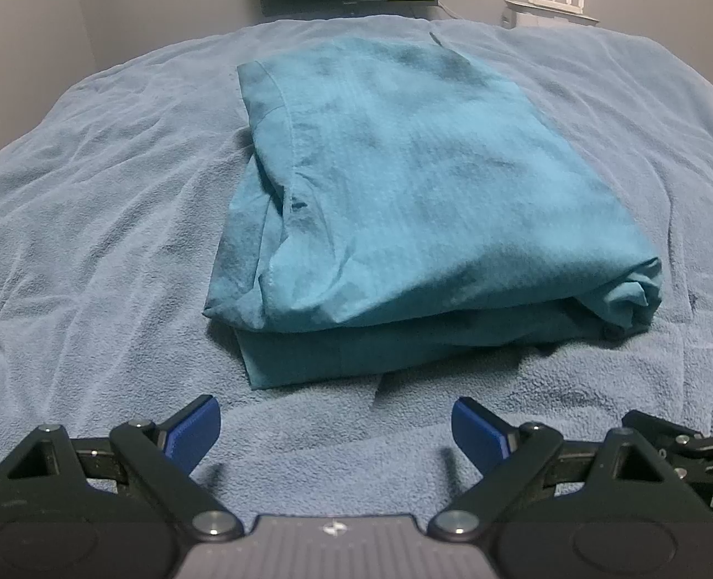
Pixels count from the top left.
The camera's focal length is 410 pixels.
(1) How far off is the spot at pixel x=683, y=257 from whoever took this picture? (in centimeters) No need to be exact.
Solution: 31 cm, roughly.
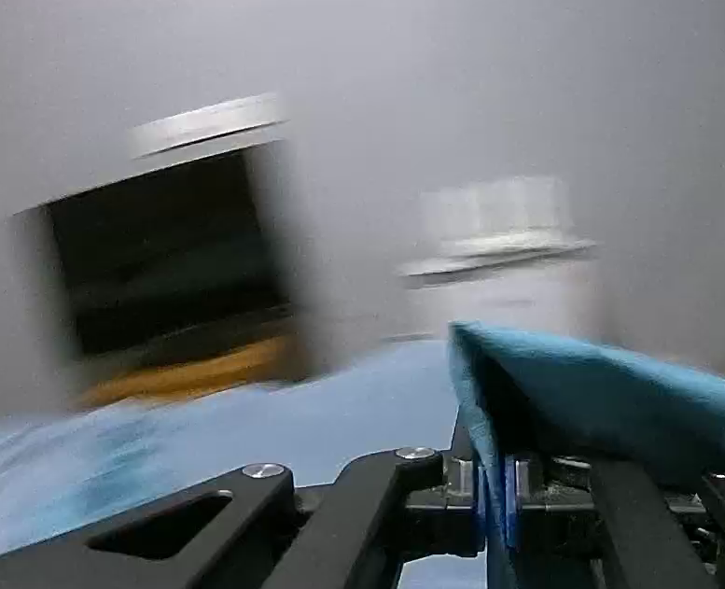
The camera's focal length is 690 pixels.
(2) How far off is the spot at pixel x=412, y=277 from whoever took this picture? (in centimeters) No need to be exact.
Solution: 197 cm, roughly.
